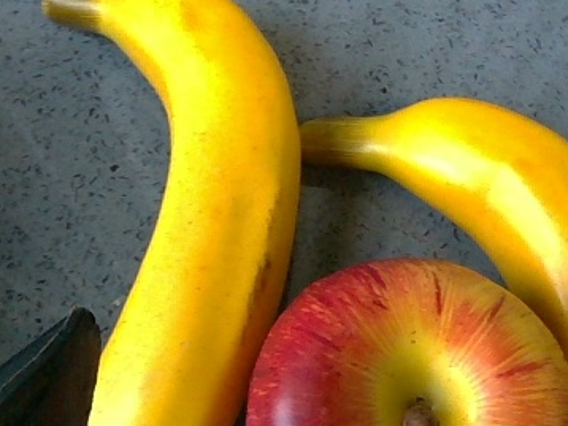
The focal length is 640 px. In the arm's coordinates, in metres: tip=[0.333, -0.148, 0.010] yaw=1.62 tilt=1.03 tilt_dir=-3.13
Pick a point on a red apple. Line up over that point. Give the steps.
Red apple: at (416, 415)
Going straight down, the gripper lands at: (326, 373)
Offset right in the picture ≈ 0.018 m
Offset up in the picture ≈ -0.007 m
Picture right, in the arm's axes = (cos(yaw), sin(yaw)) = (cos(1.62), sin(1.62)) = (-0.049, 0.999)
Picture up, in the arm's axes = (-sin(yaw), cos(yaw)) = (-0.999, -0.049)
Move = offset right × picture right + offset up × picture up = 0.018 × (-0.049, 0.999) + (-0.007) × (-0.999, -0.049) = (0.006, 0.018) m
New position = tip + move = (0.333, -0.148) + (0.006, 0.018) = (0.339, -0.130) m
Distance to move = √(0.006² + 0.018²) = 0.019 m
Lined up before moving (within 0.02 m)? 0.019 < 0.02, so yes
